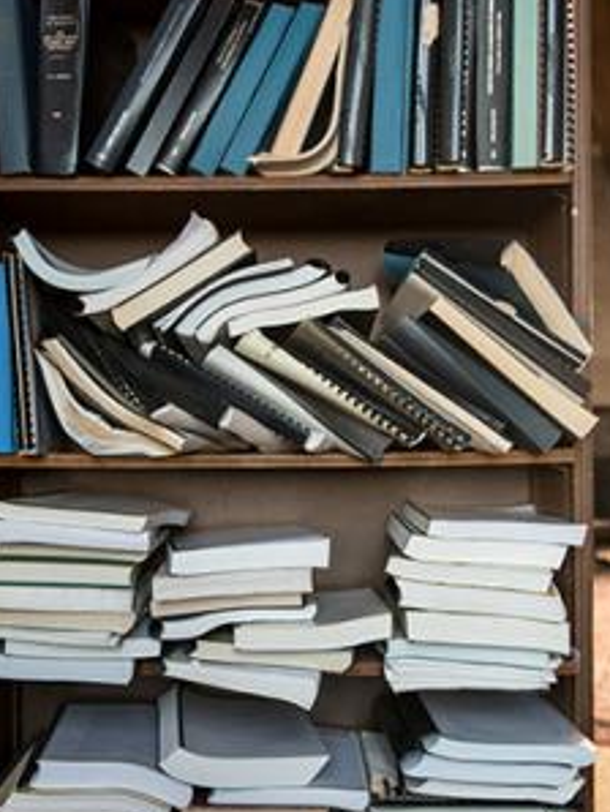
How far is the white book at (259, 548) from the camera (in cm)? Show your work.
Opposite edges: (167, 554), (331, 547)
Physical size ≈ 20.9 cm
Size in pixels = √((331 − 167)² + (554 − 547)²) = 164 px
Focal length ≈ 1000 px
Distance = focal length × physical size / size in pixels = 1000 × 20.9 / 164 = 127.4 cm
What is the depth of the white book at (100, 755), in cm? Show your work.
Opposite edges: (32, 771), (191, 793)
Physical size ≈ 20.7 cm
Size in pixels = √((191 − 32)² + (793 − 771)²) = 161 px
Distance = focal length × physical size / size in pixels = 1000 × 20.7 / 161 = 128.6 cm
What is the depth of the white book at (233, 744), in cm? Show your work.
Opposite edges: (158, 732), (329, 759)
Physical size ≈ 22.7 cm
Size in pixels = √((329 − 158)² + (759 − 732)²) = 173 px
Distance = focal length × physical size / size in pixels = 1000 × 22.7 / 173 = 131.2 cm
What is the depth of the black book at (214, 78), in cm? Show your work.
Opposite edges: (256, 2), (163, 175)
Physical size ≈ 25.9 cm
Size in pixels = √((256 − 163)² + (175 − 2)²) = 196 px
Distance = focal length × physical size / size in pixels = 1000 × 25.9 / 196 = 132.1 cm
